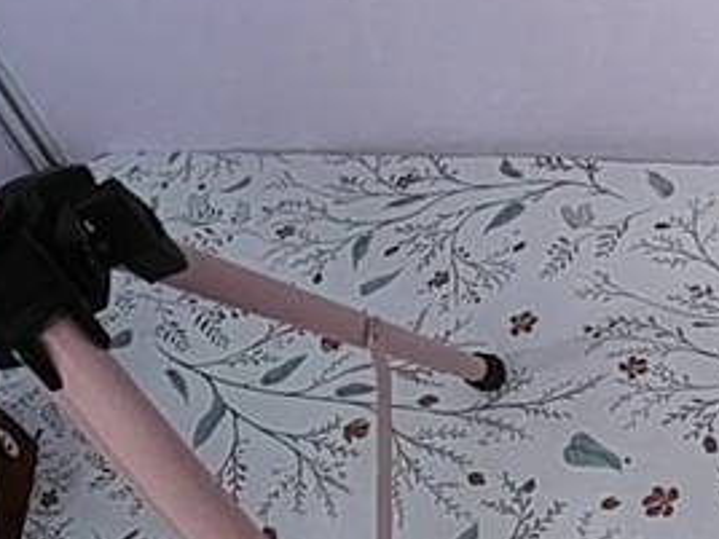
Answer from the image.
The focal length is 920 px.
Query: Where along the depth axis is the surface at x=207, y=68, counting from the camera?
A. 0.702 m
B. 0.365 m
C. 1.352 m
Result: A.
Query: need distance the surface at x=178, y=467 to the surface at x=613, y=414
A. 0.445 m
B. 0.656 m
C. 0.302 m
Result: C.
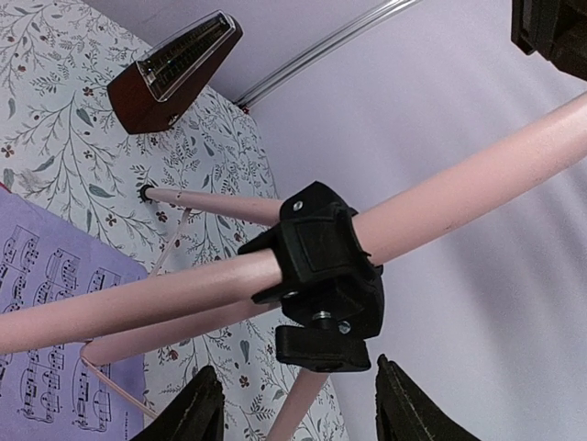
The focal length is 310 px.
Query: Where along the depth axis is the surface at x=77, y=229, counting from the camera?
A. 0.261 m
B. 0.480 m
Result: A.
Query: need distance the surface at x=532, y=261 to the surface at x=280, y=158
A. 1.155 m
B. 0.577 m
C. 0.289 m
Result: B.
